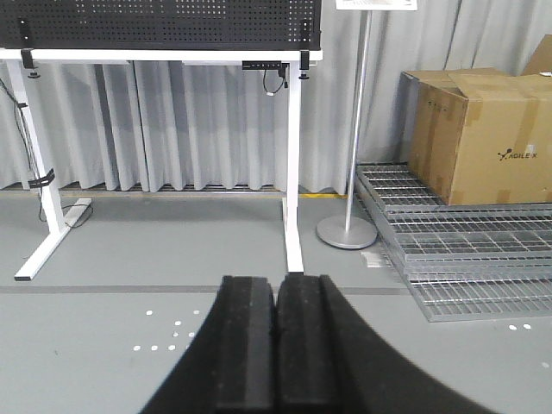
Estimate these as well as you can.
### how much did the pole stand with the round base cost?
i can't tell what the stand cost from a photo.

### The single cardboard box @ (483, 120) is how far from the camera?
approximately 1.65 m

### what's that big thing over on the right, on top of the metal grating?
a cardboard box

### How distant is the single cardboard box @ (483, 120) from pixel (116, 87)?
approximately 1.65 m

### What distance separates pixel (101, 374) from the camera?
approximately 1.26 m

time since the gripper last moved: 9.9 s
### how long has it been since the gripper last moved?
it's been 9.9 s since the gripper last moved.

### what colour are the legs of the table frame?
the table frame's legs are white.

